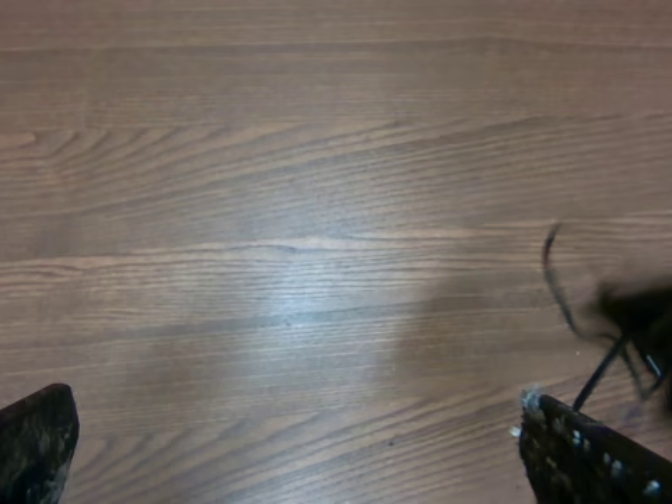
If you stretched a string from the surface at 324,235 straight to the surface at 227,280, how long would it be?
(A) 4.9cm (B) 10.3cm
(B) 10.3cm

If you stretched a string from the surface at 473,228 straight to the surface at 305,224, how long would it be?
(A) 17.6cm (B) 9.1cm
(A) 17.6cm

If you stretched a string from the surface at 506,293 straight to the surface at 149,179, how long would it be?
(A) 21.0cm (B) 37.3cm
(B) 37.3cm

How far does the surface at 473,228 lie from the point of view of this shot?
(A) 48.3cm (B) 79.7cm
(A) 48.3cm

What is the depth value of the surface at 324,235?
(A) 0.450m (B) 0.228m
(A) 0.450m

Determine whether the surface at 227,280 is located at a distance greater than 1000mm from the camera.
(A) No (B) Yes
(A) No

